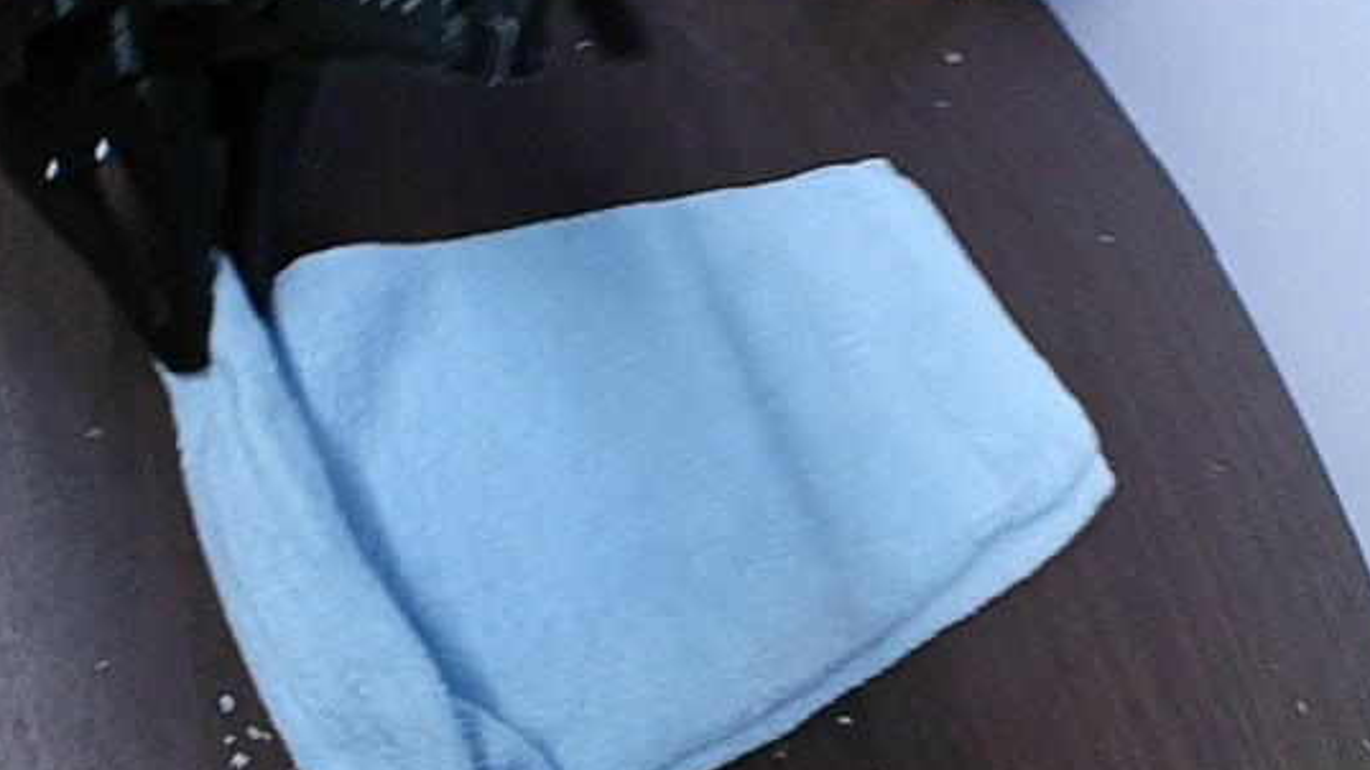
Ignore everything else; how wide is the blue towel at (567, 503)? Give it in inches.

Roughly 7.0 in.

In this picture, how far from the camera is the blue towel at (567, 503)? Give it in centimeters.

Roughly 23.9 cm.

